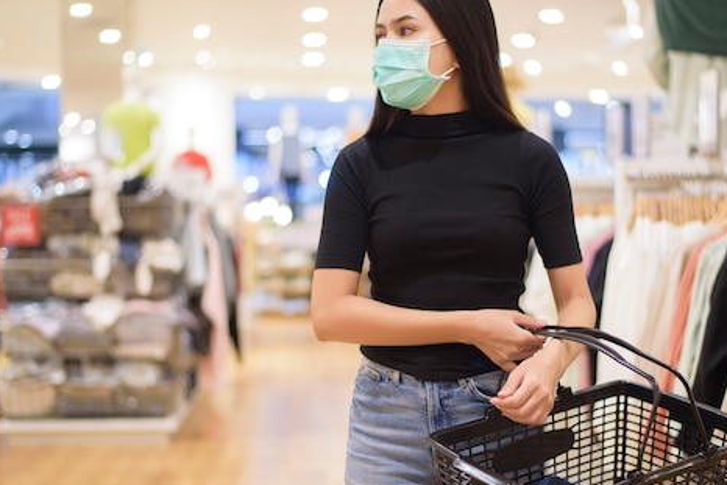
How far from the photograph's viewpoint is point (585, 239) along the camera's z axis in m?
4.02

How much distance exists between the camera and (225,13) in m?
10.1

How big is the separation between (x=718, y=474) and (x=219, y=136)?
13.0 metres

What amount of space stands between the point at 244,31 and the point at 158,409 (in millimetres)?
6552

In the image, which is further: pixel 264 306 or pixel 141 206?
pixel 264 306

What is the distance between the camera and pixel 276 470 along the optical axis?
4.73 metres

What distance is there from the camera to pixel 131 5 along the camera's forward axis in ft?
25.0

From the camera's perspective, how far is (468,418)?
4.73ft

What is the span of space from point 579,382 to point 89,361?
2.75 meters

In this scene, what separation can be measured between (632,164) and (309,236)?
337 inches

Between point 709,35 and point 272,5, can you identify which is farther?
point 272,5

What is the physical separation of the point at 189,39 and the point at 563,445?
1070 cm

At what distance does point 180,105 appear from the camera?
13785 millimetres

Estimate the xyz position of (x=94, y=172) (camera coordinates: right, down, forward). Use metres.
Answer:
(-1.35, -0.35, 5.22)

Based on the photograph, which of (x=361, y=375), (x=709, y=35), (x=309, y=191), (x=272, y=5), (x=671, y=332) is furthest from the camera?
(x=309, y=191)

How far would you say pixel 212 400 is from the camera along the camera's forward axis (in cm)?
664

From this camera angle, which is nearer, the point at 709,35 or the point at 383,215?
the point at 383,215

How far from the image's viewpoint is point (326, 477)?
14.9 ft

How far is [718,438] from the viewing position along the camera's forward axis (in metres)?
1.40

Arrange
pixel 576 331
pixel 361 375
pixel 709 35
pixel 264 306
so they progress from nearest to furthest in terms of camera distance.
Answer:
pixel 576 331 < pixel 361 375 < pixel 709 35 < pixel 264 306

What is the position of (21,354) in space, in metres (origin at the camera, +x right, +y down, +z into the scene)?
(-1.73, 0.57, 5.27)

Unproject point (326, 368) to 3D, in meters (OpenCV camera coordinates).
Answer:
(-0.28, 0.97, 7.88)

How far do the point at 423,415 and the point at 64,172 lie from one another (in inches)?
175
